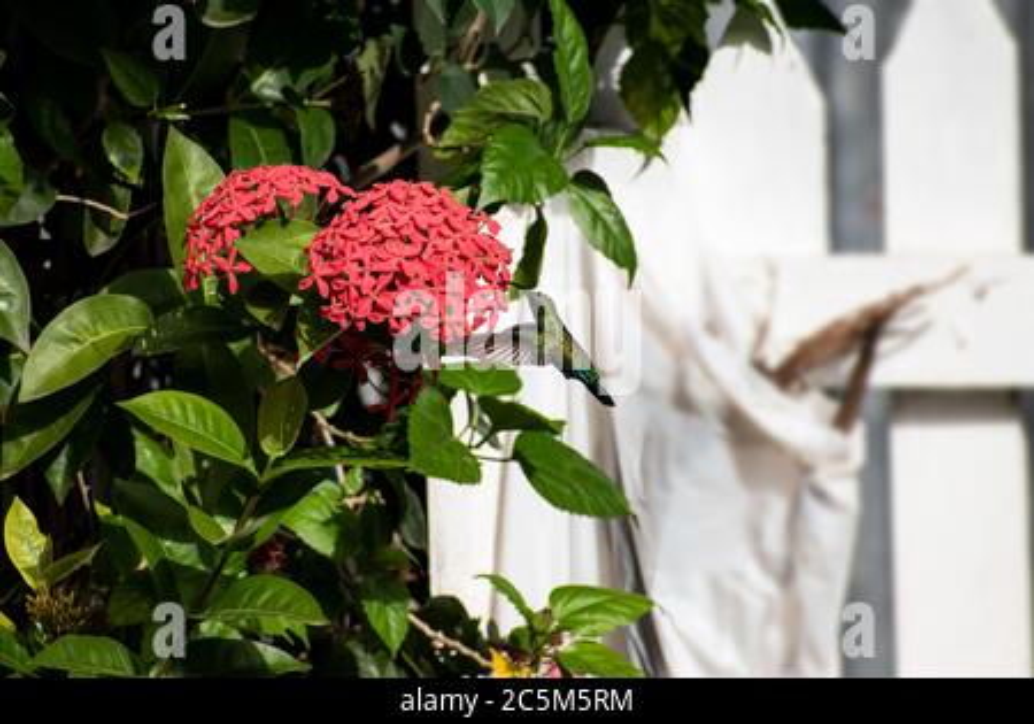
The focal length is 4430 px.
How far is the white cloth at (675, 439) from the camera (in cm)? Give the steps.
Edges: (675, 137), (675, 678)
True size ≈ 32.9 cm
Size in the image = 678 − 137 = 541 px
Distance from the camera = focal length × true size / size in the image = 4430 × 32.9 / 541 = 269.4 cm
